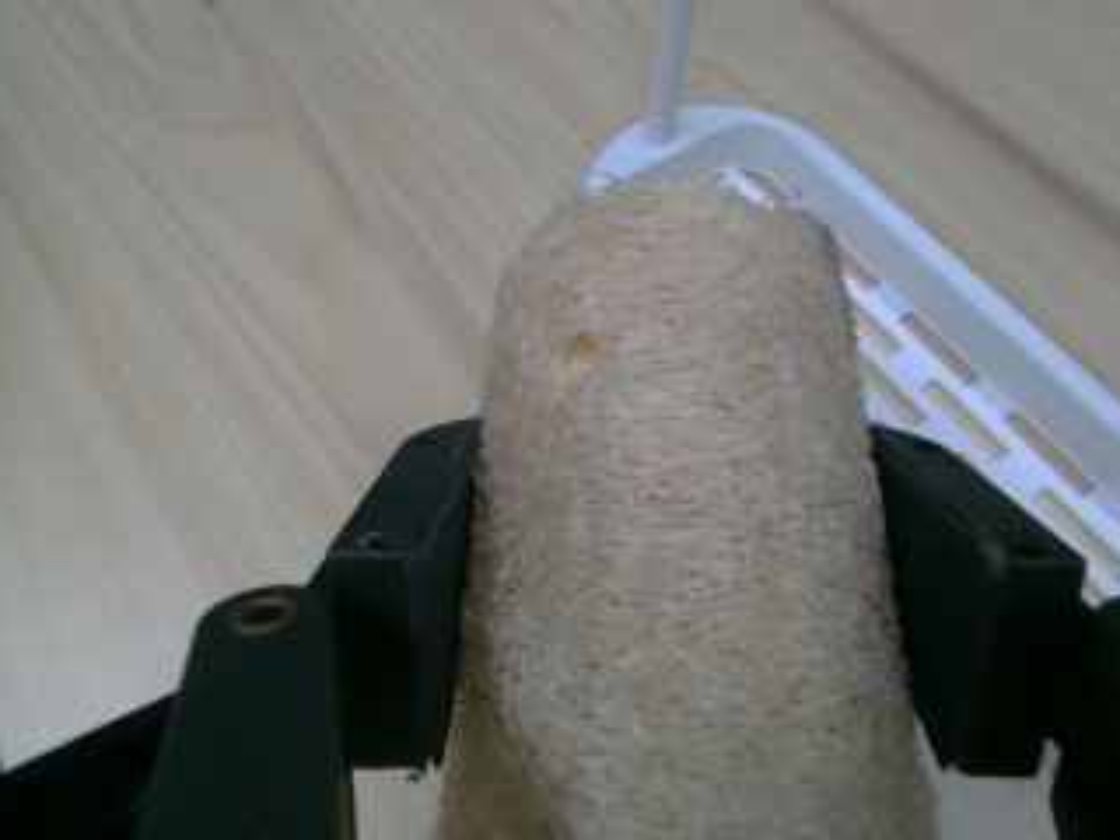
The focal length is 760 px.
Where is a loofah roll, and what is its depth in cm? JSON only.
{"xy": [687, 705], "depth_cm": 5.5}
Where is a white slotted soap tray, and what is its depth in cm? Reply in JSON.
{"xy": [974, 383], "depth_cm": 17.0}
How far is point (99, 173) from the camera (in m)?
0.195
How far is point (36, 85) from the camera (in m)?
0.210
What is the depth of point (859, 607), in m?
0.062
